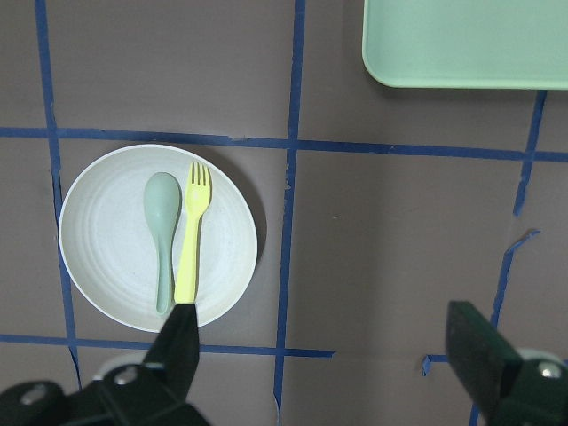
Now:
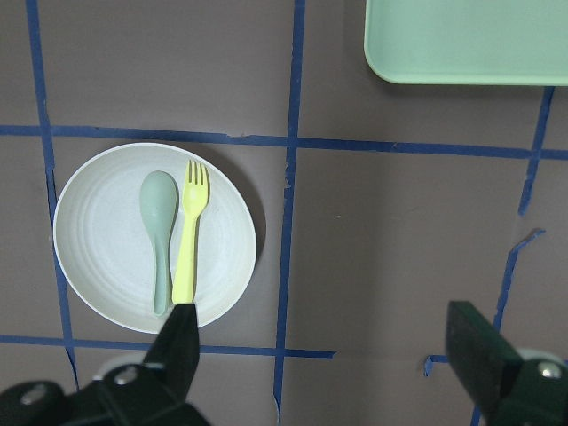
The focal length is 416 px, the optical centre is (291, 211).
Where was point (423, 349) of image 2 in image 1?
[422, 348]
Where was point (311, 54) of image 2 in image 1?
[311, 59]
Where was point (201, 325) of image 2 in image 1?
[201, 324]
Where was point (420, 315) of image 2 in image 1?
[418, 315]
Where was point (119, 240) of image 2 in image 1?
[123, 241]
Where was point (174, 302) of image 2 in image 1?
[176, 301]
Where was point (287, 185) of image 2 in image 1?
[288, 187]
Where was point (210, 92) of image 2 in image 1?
[213, 96]
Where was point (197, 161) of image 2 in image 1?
[200, 163]
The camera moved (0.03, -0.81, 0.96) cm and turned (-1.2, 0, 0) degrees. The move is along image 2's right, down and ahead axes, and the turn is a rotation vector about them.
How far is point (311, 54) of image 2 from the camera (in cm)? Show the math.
In image 1: (311, 59)
Lens distortion: small
Corrected for the turn = (311, 59) rotated by (1.2, 0, 0) degrees = (311, 49)
Shift in y = 49 - 54 = -5 px, too small to triangulate
Depth: about 38.3 cm
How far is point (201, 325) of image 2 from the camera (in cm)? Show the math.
In image 1: (201, 324)
Lens distortion: small
Corrected for the turn = (201, 324) rotated by (1.2, 0, 0) degrees = (201, 315)
Shift in y = 315 - 325 = -10 px
Pixels from centre = 315 - 211 = 104 px
Depth = (focal length * move down - pixels from centre * move ahead) / shift = (416 * (-0.81) - 104 * 0.96) / (-10) = (-336.96 - 99.84) / (-10) = -436.8 / (-10) = 43.7 cm
